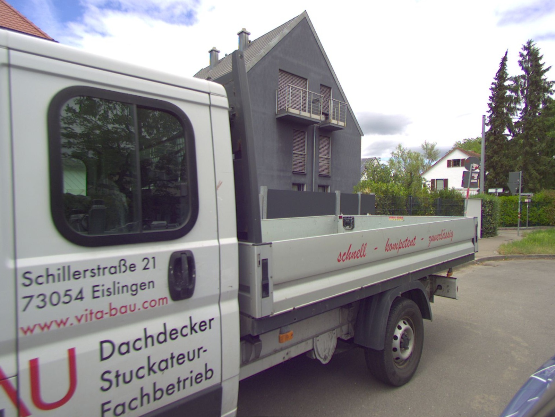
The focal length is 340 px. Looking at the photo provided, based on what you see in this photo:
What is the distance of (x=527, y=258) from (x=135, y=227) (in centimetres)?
1145

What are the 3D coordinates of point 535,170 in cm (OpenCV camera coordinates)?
(2127, -302, 2925)

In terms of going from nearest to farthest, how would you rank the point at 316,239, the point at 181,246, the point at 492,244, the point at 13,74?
1. the point at 13,74
2. the point at 181,246
3. the point at 316,239
4. the point at 492,244

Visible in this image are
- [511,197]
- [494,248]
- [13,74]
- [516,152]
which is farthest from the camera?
[516,152]

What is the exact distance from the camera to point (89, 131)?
53.0 inches

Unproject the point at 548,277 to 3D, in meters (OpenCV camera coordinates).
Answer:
(5.96, 1.45, 7.85)

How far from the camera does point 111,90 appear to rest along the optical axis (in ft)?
4.77

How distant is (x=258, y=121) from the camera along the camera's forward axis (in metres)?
1.95

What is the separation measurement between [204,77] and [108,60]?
418mm

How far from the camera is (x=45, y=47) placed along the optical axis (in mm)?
1273

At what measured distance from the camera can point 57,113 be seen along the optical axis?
51.1 inches

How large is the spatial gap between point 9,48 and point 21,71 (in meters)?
0.08

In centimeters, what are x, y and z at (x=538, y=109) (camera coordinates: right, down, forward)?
(2193, -798, 2982)

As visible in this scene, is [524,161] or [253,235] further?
[524,161]

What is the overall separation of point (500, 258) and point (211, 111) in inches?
455

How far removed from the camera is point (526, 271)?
8.60 meters

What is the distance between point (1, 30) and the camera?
3.91 ft

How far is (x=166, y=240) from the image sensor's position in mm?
3515

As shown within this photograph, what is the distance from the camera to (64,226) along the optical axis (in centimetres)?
123

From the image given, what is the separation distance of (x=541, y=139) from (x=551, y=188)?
4086mm

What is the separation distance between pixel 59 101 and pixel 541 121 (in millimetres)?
36989

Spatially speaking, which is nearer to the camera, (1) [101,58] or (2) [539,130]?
(1) [101,58]

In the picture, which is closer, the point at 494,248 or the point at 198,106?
the point at 198,106
